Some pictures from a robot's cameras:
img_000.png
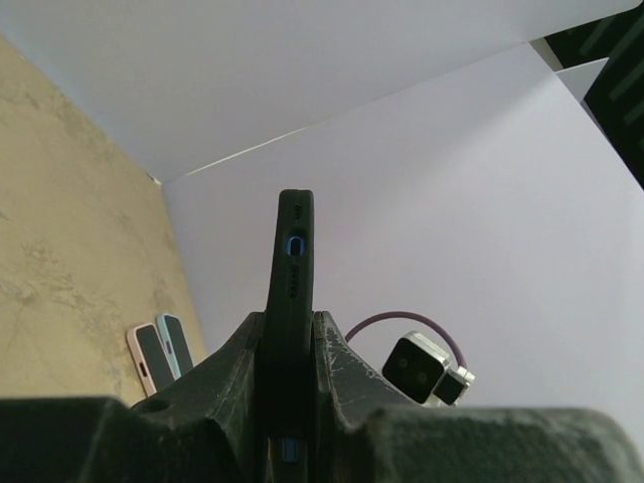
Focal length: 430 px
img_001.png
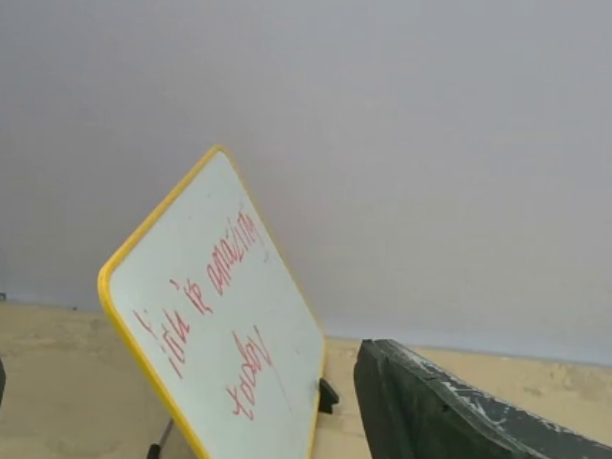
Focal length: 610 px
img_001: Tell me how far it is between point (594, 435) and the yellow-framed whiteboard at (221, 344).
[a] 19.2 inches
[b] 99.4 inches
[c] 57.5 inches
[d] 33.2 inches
a
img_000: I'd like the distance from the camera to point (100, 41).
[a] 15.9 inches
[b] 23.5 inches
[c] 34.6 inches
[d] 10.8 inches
b
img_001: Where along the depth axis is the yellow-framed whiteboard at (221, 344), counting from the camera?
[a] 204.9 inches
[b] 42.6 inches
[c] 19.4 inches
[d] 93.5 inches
c
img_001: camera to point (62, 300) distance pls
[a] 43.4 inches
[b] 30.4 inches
b
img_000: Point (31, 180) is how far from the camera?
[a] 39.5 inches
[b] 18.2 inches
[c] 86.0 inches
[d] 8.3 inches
b
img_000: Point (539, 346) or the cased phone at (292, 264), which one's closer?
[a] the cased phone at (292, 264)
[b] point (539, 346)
a
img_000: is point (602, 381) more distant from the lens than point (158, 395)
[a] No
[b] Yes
b
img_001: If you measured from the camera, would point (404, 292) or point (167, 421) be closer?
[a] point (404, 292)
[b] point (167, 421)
b
